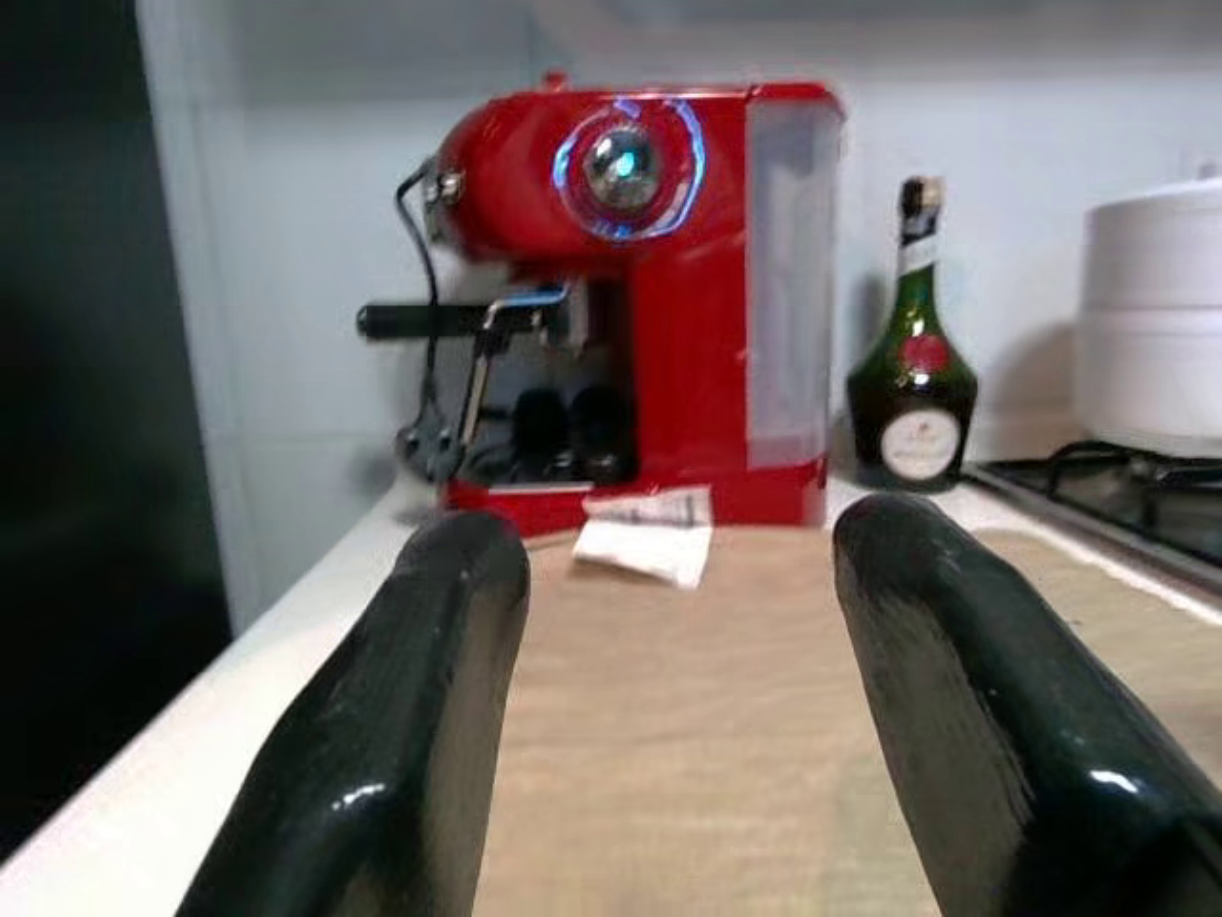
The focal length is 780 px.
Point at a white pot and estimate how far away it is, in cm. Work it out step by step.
Position in the image: (1148, 373)
Edges: (1148, 193), (1148, 447)
Apparent size = 447 − 193 = 254 px
True size ≈ 16.0 cm
Depth = focal length × true size / apparent size = 780 × 16.0 / 254 = 49.1 cm
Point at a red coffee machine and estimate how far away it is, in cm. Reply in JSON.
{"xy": [655, 220], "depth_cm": 43.5}
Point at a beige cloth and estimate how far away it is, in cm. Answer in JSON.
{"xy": [690, 768], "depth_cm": 25.0}
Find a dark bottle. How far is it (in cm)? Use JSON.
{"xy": [913, 386], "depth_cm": 57.0}
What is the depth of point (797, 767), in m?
0.250
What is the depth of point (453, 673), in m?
0.066
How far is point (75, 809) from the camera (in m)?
0.238
